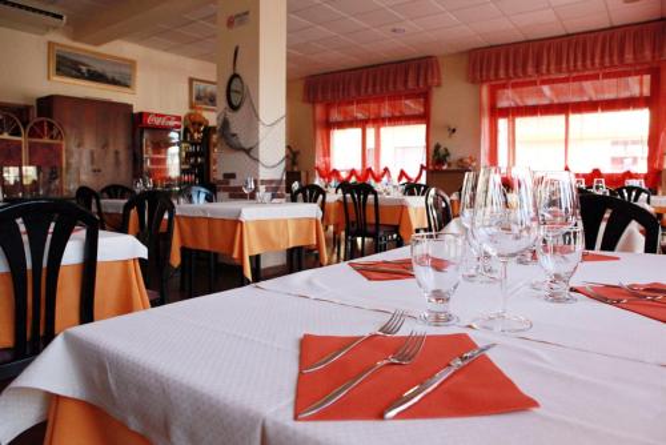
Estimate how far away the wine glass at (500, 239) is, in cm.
76.4
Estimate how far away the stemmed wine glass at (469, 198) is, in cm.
92.4
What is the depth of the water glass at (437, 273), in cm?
72.1
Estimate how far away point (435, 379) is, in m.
0.51
